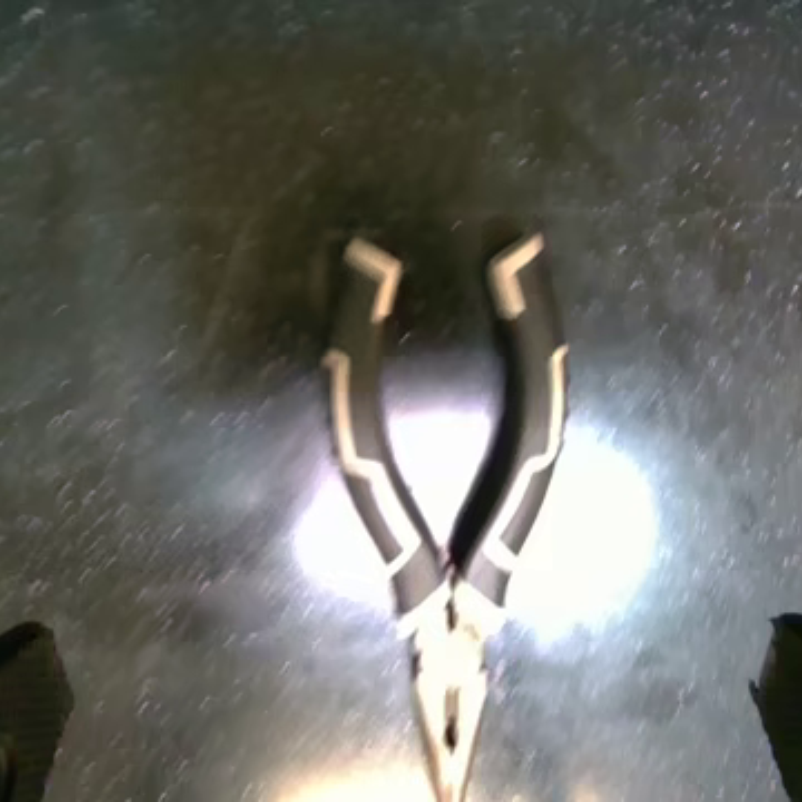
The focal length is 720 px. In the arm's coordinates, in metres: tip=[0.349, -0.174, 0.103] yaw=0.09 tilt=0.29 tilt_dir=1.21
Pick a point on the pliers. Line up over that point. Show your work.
Pliers: pixel (446, 602)
Where the gripper would land: (375, 489)
Error right in the picture ≈ 0.018 m
Error up in the picture ≈ -0.034 m
Picture right, in the arm's axes = (cos(yaw), sin(yaw)) = (cos(0.09), sin(0.09)) = (0.996, 0.090)
Picture up, in the arm's axes = (-sin(yaw), cos(yaw)) = (-0.090, 0.996)
Move = error right * picture right + error up * picture up = 0.018 * (0.996, 0.090) + (-0.034) * (-0.090, 0.996) = (0.021, -0.032) m
Target = tip + move = (0.349, -0.174) + (0.021, -0.032) = (0.370, -0.206) m
Distance to move = sqrt(0.021^2 + (-0.032)^2) = 0.038 m
Already lined up (within 0.02 m)? 0.038 >= 0.02, so no
